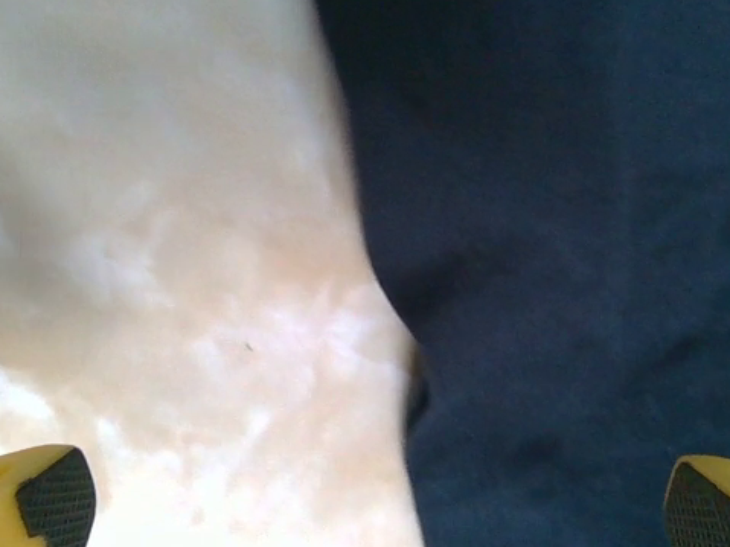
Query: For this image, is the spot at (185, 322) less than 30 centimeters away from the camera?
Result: Yes
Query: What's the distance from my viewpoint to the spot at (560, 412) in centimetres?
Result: 18.0
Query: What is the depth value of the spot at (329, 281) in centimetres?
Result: 14.4
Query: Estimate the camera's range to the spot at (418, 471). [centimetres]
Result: 16.5
